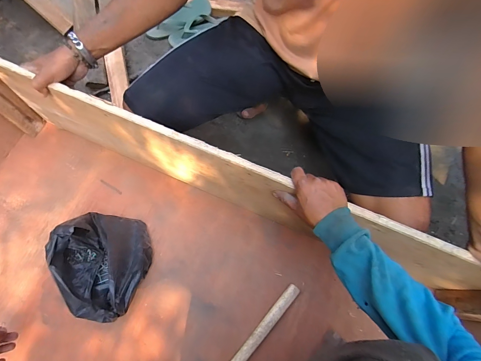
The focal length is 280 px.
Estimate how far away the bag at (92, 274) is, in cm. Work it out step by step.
Edge pixels: (99, 213), (99, 322)
Physical span ~ 24.8 cm
Span in the image = 322 - 213 = 109 px
Distance = focal length * physical span / span in the image = 280 * 24.8 / 109 = 63.7 cm
